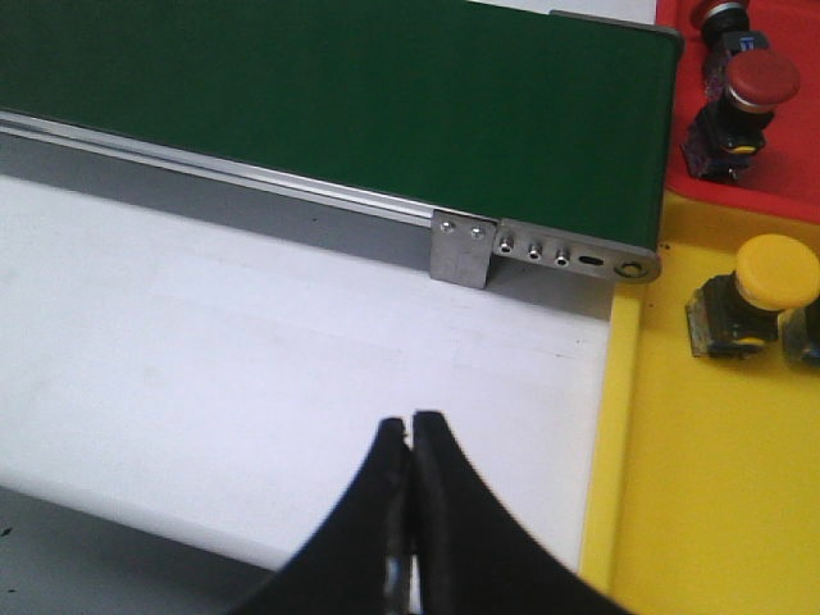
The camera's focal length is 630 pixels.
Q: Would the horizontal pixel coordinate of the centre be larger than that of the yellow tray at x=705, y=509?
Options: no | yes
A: no
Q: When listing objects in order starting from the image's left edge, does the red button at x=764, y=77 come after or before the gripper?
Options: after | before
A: after
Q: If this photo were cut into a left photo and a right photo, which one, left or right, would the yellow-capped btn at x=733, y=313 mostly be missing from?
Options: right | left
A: left
